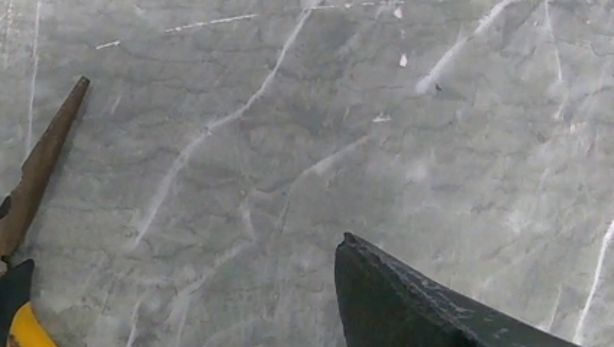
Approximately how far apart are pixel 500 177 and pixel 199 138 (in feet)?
0.325

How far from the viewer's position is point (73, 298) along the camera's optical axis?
176 mm

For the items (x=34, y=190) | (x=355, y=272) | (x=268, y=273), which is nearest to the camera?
(x=355, y=272)

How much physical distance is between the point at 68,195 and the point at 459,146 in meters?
0.126

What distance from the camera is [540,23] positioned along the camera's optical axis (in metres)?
0.228

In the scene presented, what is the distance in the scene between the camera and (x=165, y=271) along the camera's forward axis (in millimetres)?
184

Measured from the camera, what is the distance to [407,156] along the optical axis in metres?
0.210

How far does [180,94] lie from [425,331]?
0.388 ft

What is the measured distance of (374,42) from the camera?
210 millimetres

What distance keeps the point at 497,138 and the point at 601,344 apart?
75mm

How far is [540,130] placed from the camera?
0.735 ft

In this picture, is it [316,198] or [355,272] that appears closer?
[355,272]

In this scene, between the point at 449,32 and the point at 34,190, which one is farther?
the point at 449,32

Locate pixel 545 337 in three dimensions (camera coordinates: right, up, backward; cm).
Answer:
(3.2, -2.3, -9.3)

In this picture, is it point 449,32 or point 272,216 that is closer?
point 272,216

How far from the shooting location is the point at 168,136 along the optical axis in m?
0.188

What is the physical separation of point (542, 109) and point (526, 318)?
2.71 inches

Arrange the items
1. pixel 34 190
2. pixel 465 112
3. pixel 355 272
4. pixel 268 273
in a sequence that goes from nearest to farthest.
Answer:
1. pixel 355 272
2. pixel 34 190
3. pixel 268 273
4. pixel 465 112

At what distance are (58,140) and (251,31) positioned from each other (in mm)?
70

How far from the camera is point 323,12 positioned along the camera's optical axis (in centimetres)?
20.6

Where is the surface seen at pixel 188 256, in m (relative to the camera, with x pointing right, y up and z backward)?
(-0.036, -0.025, -0.187)

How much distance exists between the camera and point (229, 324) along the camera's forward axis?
18.9cm

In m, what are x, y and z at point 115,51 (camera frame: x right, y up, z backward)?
(-0.059, 0.038, -0.186)
